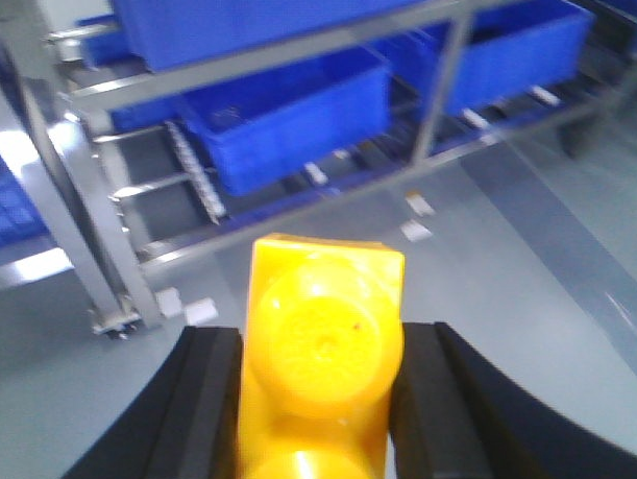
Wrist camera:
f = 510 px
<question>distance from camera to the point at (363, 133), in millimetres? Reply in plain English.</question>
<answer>The camera is separated from the point at (363, 133) by 1145 mm.</answer>
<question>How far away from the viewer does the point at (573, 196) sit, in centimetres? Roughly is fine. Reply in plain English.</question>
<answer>The point at (573, 196) lies at roughly 146 cm from the camera.</answer>
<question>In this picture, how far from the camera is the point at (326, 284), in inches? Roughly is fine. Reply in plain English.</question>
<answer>In this image, the depth of the point at (326, 284) is roughly 4 in.</answer>
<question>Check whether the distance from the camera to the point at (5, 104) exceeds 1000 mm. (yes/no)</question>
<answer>No</answer>
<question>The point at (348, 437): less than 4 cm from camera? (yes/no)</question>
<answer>No</answer>
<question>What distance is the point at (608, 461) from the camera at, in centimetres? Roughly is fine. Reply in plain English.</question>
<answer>The depth of the point at (608, 461) is 7 cm.</answer>
